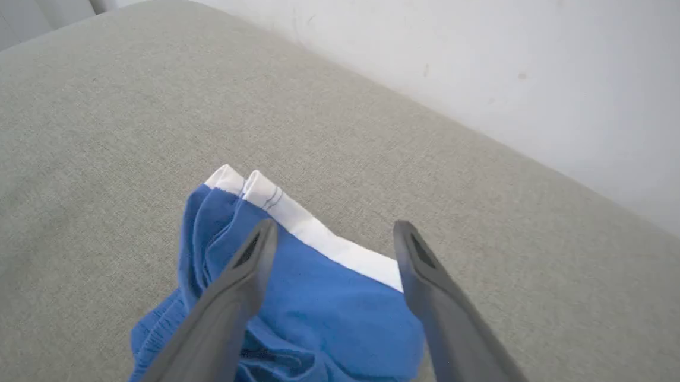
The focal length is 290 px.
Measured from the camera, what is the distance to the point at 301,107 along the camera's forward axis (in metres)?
0.28

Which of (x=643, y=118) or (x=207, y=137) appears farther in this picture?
(x=643, y=118)

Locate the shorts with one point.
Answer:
(325, 310)

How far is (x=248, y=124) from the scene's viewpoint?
262 mm

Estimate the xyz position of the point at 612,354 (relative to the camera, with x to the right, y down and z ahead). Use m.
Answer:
(0.172, 0.103, 0.177)

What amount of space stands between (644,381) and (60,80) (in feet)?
1.76

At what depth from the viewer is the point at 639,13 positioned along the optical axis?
11.11 inches

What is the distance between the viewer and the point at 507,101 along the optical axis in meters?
0.42

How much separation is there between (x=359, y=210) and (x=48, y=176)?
241mm

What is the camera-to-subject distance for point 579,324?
18.5 centimetres

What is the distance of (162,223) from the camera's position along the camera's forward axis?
0.20m

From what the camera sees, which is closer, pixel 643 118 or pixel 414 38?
pixel 643 118

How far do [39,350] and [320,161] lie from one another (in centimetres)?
21.9

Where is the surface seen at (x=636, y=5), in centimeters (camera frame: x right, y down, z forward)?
(30.3, -19.0, 28.0)

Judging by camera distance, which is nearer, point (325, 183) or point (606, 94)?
point (325, 183)

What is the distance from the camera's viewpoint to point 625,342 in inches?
7.14

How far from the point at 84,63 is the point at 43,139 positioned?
11.7 centimetres

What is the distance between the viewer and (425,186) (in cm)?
24.0
